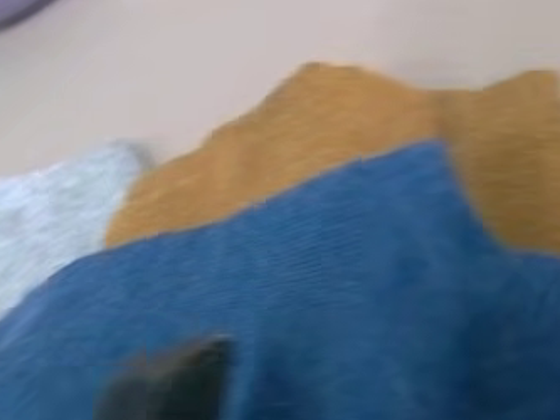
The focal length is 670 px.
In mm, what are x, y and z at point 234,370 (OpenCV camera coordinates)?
(-8, 28, 115)

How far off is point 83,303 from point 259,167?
57 mm

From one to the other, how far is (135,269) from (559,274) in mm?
94

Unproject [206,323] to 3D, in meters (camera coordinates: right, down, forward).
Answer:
(-0.014, 0.022, 0.130)

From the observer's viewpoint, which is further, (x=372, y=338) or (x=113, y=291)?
(x=113, y=291)

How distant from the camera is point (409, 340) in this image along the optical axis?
10.0cm

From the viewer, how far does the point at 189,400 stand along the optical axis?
8.4 cm

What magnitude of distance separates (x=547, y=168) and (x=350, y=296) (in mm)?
57

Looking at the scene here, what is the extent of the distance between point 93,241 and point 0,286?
0.038 metres

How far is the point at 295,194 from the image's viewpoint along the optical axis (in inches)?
5.55

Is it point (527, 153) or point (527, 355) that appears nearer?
point (527, 355)

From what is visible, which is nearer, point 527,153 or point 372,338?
point 372,338

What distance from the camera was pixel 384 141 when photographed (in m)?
0.163

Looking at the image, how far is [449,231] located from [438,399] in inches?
1.29

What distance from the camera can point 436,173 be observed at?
12.5cm

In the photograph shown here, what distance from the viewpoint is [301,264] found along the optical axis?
0.413ft

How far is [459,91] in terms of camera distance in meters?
0.172

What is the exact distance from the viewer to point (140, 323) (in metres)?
0.141

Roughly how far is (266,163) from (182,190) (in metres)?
0.026

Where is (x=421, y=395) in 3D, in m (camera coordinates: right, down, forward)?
(0.021, 0.027, 0.093)

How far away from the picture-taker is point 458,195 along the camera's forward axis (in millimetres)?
120
